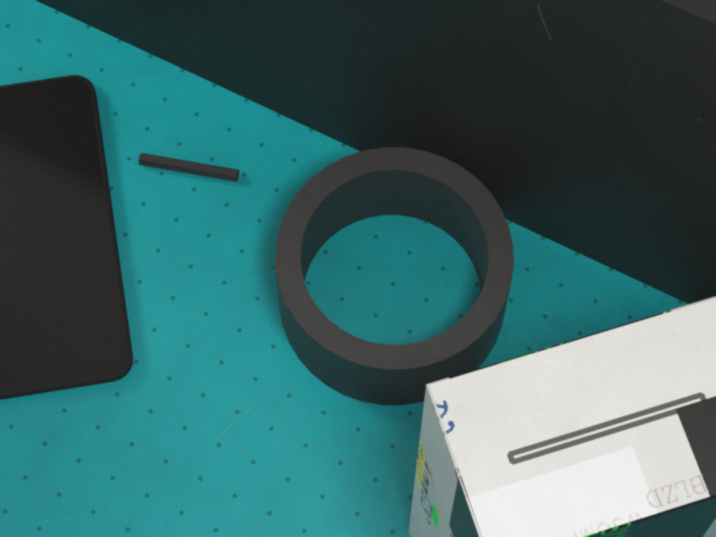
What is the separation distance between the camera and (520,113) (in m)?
0.775

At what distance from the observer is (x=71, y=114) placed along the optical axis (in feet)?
2.882

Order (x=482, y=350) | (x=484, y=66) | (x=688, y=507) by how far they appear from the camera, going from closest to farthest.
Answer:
(x=688, y=507), (x=484, y=66), (x=482, y=350)

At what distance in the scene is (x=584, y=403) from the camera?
0.636m

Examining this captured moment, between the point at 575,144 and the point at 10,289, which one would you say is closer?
the point at 575,144

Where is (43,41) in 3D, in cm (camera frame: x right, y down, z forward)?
(-14.1, -10.2, 90.1)

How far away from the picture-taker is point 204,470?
0.829 metres

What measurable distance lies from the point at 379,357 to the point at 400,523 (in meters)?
0.074

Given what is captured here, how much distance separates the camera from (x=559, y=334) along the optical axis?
0.852 m

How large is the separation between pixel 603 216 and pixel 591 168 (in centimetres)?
3.9

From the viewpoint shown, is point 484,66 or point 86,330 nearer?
point 484,66

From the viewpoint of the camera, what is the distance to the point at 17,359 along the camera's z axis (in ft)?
2.748

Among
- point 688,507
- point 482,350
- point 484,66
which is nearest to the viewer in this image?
point 688,507

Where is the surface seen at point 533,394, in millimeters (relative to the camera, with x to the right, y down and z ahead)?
(56, 40, 637)

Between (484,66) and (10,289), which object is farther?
(10,289)

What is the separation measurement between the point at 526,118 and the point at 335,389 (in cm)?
14.7

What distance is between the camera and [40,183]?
2.843 feet

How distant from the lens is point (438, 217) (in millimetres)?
859

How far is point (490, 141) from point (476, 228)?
40mm

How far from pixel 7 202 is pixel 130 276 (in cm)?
6.2

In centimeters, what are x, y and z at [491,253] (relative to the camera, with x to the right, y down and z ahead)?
(5.4, -0.6, 81.3)

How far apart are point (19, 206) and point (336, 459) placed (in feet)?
0.574

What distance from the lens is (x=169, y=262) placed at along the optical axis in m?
0.862
